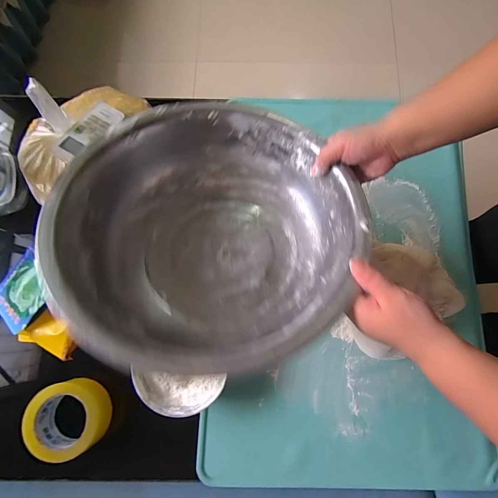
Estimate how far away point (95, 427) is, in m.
0.450
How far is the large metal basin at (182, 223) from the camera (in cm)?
38.5
